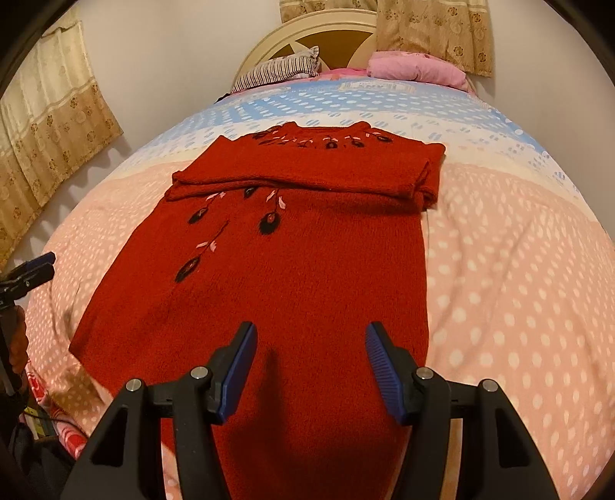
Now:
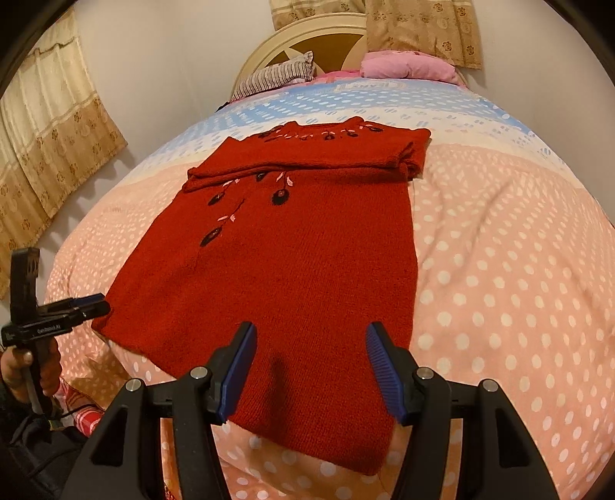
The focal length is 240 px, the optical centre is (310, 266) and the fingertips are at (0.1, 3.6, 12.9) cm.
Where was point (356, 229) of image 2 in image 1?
[357, 281]
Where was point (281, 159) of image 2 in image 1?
[275, 173]
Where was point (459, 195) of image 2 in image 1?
[478, 236]
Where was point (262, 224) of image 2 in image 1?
[247, 260]
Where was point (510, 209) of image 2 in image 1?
[531, 257]
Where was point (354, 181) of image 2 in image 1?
[357, 211]
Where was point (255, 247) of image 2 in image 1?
[237, 296]
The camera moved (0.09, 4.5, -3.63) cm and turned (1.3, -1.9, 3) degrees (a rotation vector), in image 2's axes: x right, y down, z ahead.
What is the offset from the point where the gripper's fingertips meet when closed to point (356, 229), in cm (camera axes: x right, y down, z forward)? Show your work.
In image 1: (357, 281)
Lens distortion: small
Without the rotation = (357, 281) rotated by (-1.3, 1.9, -3) degrees = (366, 284)
Parallax in y = 284 - 229 = 55 px
Pixels from centre = 284 - 266 = 18 px
Depth = (focal length * move down - pixels from centre * move ahead) / parallax = (240 * 4.5 - 18 * (-3.63)) / 55 = (1080 - (-65.34)) / 55 = 1145.34 / 55 = 20.8 cm
Right of the camera ~ 4.1 cm
Down from the camera ~ -3.4 cm
From the fingertips = (right, down, depth) - fingertips = (4.1, -3.4, 20.8) - (0.1, 3.6, 12.9) = (4.0, -7.0, 7.9) cm
Between the fingers? no
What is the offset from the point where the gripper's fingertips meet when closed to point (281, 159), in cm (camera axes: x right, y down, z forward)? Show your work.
In image 1: (275, 173)
Lens distortion: too large to triangulate
Depth by eye ~ 29.8 cm
Right of the camera ~ -3.8 cm
Down from the camera ~ -14.4 cm
From the fingertips = (right, down, depth) - fingertips = (-3.8, -14.4, 29.8) - (0.1, 3.6, 12.9) = (-3.9, -18.0, 16.9) cm
Between the fingers? no
